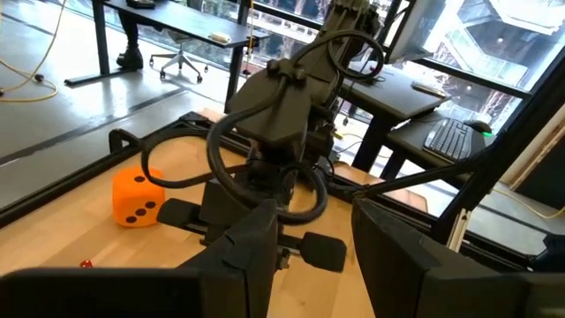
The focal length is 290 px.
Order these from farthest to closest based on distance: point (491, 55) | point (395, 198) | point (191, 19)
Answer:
point (491, 55) → point (191, 19) → point (395, 198)

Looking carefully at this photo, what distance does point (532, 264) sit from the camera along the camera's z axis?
0.681 m

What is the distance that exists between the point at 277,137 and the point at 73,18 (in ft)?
17.396

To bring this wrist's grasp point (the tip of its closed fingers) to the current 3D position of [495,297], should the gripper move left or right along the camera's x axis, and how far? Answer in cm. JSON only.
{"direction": "right", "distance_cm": 2.1}

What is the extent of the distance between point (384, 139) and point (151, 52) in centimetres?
364.0

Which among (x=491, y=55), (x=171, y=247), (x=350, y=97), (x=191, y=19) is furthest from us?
(x=491, y=55)

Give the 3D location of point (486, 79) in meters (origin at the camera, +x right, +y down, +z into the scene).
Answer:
(2.203, -0.902, 3.085)

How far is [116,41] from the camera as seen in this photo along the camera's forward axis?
348.8 centimetres

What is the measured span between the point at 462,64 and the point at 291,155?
143.33 inches

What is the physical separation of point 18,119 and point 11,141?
304 mm

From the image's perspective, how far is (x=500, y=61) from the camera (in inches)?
117.84

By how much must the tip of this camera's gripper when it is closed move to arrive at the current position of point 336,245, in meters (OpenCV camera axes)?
(0.037, 0.058, 0.153)

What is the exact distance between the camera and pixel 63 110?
93.59 inches

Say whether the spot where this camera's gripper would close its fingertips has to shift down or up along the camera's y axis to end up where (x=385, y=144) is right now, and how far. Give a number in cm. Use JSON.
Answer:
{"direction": "up", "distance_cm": 8.5}

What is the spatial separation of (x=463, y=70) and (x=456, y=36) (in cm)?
37.1

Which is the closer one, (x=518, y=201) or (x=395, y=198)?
(x=395, y=198)

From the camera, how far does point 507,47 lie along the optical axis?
9.611ft

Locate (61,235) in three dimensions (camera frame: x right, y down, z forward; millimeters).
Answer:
(-361, 119, 455)

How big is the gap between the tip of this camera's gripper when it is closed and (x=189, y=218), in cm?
19.7

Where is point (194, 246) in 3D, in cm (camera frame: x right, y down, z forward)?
(-16.3, 15.3, 51.2)

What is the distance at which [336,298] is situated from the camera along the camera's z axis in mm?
504

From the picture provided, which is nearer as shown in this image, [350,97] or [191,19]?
[350,97]

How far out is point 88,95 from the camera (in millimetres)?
2651

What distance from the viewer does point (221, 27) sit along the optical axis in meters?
2.524

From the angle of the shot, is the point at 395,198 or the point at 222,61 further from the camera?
the point at 222,61

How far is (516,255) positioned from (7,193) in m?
2.362

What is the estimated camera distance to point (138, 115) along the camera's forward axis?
8.564 feet
